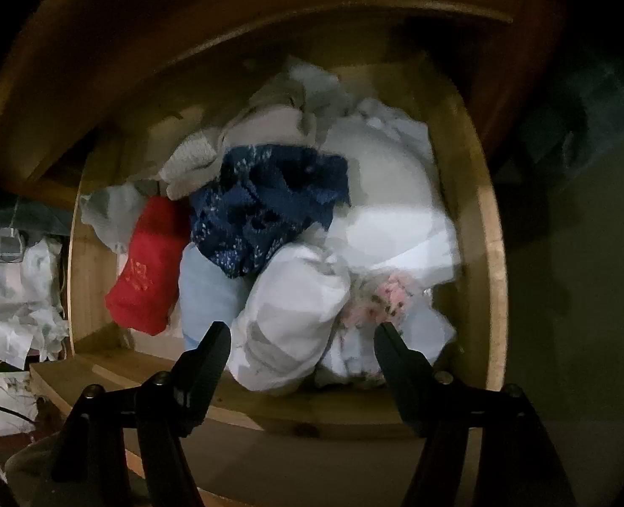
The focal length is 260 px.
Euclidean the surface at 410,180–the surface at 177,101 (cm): 25.4
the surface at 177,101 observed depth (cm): 22.4
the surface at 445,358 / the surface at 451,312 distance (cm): 3.3
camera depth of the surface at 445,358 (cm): 15.8
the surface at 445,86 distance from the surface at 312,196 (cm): 11.3
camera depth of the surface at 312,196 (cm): 11.8
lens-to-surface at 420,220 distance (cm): 14.9
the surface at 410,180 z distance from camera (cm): 15.0
